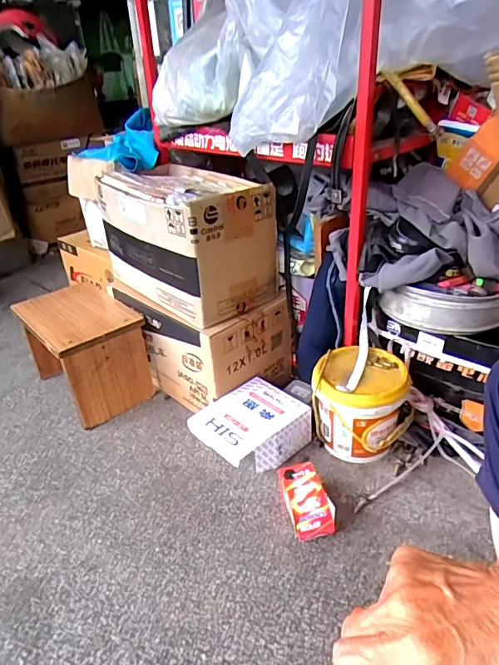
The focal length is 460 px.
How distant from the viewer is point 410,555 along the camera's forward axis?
284mm

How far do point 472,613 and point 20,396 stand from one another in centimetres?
112.0

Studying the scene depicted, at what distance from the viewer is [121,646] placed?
0.639 m

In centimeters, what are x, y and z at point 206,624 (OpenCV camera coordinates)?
(-6.1, 41.5, 65.8)

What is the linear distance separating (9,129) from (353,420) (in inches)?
60.68

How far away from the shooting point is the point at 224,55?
2.528ft

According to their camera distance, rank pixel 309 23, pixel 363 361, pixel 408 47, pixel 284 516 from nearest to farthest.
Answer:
pixel 309 23
pixel 408 47
pixel 284 516
pixel 363 361

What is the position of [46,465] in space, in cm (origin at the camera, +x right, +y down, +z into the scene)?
(-41.0, 26.9, 93.4)

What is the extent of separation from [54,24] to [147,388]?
1421mm

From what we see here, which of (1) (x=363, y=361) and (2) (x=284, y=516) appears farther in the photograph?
(1) (x=363, y=361)

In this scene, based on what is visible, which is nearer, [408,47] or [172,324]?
[408,47]

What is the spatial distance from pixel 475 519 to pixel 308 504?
284mm

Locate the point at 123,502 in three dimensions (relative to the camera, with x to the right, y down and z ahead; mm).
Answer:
(-231, 312, 851)

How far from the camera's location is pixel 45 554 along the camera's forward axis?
766mm

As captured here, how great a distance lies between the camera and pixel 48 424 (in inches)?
41.17

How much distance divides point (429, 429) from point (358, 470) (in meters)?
0.167

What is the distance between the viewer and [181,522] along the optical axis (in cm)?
80.6

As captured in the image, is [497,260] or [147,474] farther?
[147,474]

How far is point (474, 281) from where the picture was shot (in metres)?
0.831

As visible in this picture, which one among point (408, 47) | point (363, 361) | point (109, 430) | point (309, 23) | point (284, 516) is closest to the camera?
point (309, 23)

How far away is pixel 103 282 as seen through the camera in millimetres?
1268

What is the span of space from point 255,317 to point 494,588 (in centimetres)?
72.7

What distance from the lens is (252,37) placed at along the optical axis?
2.479 ft
